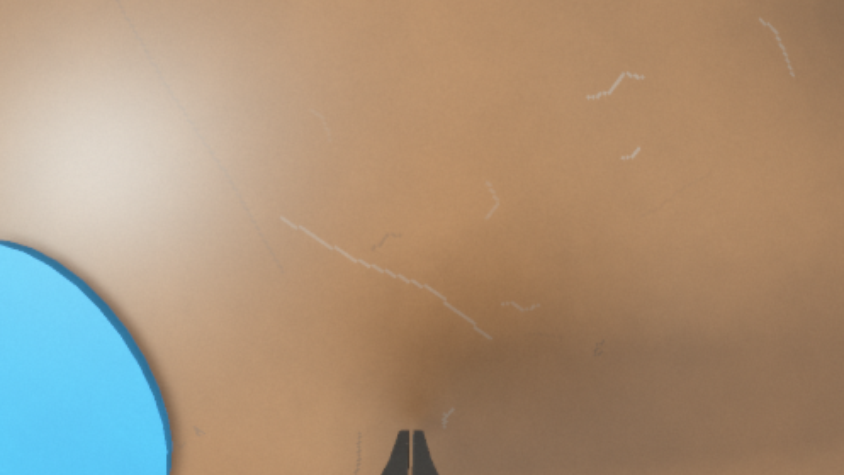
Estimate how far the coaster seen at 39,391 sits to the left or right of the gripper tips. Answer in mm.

Something like 107mm left.

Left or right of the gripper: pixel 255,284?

I'd say left.

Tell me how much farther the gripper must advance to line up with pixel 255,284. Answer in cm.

Close to 0.7cm.

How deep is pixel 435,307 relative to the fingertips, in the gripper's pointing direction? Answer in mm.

Approximately 6mm.

